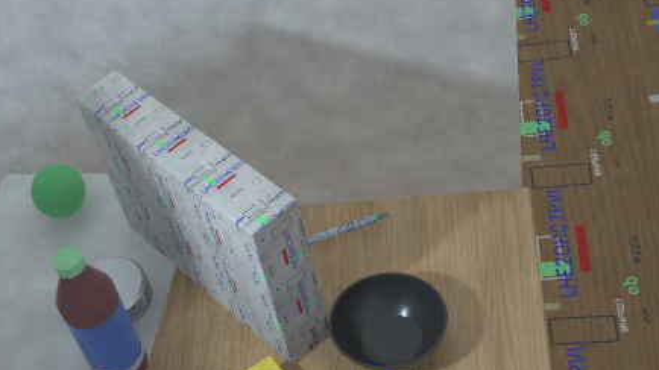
### What's the distance to the bottle at (97, 320) from the camera position, in meters? No need to be exact.
1.1 m

### the depth at the ball at (58, 190), in meters? No need to be exact.
1.3 m

### Which lies at a shorter distance from the camera: the spot at pixel (96, 167) or the spot at pixel (99, 140)?
the spot at pixel (99, 140)

### Find the real distance, not the image one, between the spot at pixel (401, 340) and the ball at (58, 190). In meters, please. No need to be exact.
0.5 m

### camera to the spot at pixel (43, 317) distance pls
In meters, please. No need to be exact.
1.3 m

### what is distance of the spot at pixel (137, 304) to the camera
In meters, please. No need to be exact.
1.2 m

